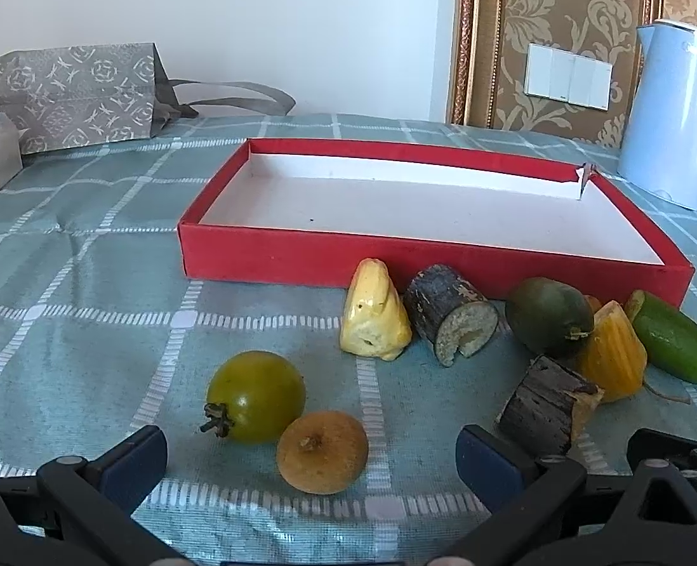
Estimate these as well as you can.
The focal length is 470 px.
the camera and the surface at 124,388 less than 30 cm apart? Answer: yes
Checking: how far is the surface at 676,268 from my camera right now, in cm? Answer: roughly 24.2 cm
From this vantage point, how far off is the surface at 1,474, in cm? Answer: roughly 13.4 cm
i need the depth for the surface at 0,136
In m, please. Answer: roughly 0.386 m
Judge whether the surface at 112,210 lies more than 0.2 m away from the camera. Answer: yes
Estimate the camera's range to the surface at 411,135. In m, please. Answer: roughly 0.582 m
